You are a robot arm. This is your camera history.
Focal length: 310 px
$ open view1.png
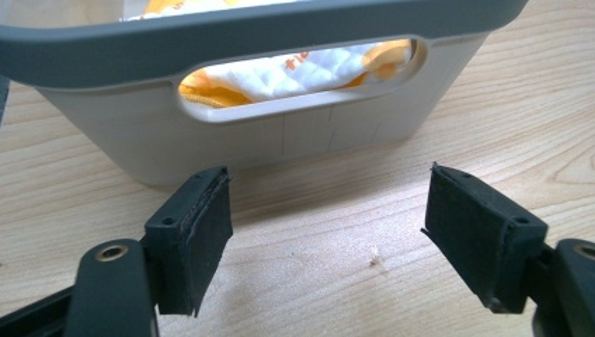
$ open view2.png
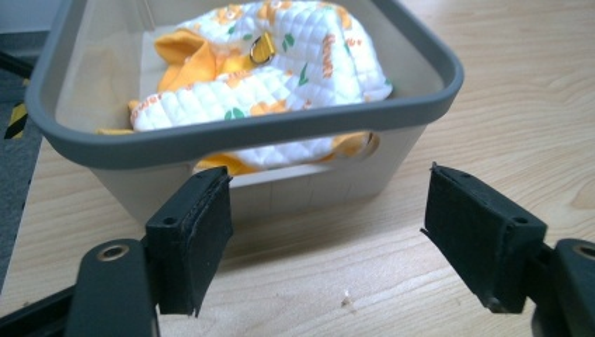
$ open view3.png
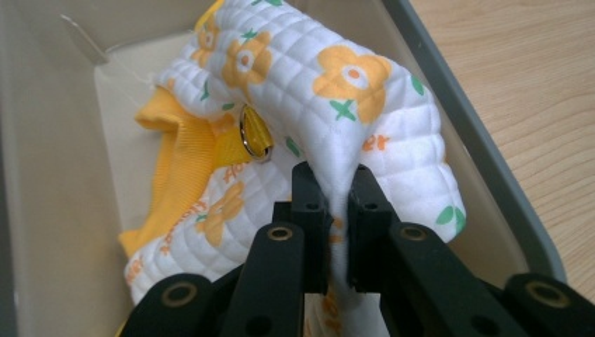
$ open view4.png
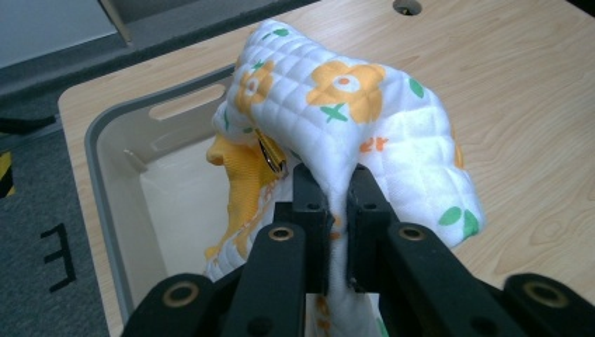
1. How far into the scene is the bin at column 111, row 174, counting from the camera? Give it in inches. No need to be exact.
About 11 in.
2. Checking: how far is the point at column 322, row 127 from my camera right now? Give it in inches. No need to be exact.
About 3 in.
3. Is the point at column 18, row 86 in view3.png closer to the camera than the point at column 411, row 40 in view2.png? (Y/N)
Y.
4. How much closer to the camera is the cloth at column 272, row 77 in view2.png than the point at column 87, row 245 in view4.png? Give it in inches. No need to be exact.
28 in.
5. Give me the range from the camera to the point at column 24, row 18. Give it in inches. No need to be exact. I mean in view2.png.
About 45 in.
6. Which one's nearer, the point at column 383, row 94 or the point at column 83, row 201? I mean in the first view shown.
The point at column 383, row 94.
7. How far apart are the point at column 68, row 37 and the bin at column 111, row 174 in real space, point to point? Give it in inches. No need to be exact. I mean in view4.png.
About 50 in.
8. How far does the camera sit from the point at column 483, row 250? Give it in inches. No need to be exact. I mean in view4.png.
About 12 in.
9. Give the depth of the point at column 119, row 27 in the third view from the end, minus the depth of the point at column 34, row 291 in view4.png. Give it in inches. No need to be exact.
-24 in.
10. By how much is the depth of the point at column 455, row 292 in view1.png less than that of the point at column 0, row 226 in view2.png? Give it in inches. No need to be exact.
25 in.
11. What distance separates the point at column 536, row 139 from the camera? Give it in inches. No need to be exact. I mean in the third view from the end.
About 10 in.
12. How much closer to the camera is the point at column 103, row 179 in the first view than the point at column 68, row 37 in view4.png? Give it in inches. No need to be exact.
41 in.
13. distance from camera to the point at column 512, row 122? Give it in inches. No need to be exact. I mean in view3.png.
About 9 in.
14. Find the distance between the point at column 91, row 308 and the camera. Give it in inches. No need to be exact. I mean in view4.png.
About 33 in.
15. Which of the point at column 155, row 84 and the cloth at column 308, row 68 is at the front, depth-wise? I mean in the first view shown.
The point at column 155, row 84.
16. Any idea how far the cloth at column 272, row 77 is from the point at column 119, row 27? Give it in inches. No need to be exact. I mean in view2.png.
About 5 in.
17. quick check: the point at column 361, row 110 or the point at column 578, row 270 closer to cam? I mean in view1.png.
The point at column 578, row 270.
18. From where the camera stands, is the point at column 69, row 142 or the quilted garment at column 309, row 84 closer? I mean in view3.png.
The quilted garment at column 309, row 84.
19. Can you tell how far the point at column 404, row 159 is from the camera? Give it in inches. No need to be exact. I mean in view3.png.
About 4 in.
